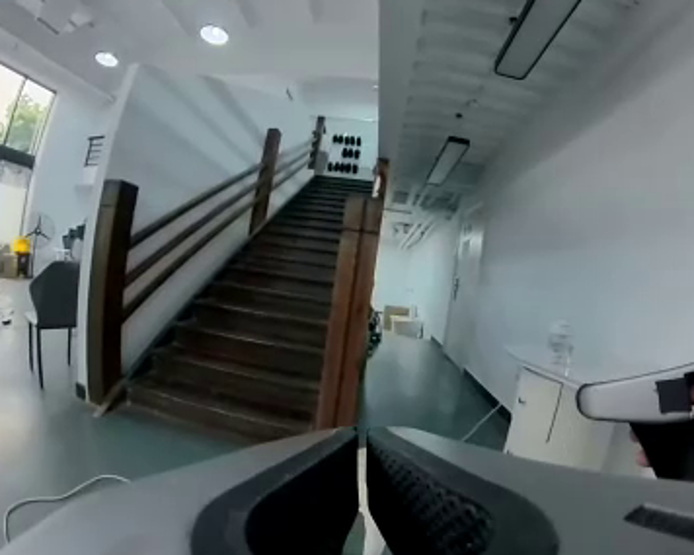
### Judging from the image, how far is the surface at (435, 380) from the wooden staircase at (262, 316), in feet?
6.1 ft

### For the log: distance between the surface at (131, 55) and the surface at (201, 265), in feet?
20.1 ft

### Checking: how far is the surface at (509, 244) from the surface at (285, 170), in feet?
9.8 ft

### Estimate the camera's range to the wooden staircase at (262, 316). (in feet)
6.8 ft

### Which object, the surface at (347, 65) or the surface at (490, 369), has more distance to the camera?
The surface at (347, 65)

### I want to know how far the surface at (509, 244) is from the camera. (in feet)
7.9 ft

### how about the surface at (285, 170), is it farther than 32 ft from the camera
No

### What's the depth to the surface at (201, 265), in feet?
7.5 ft

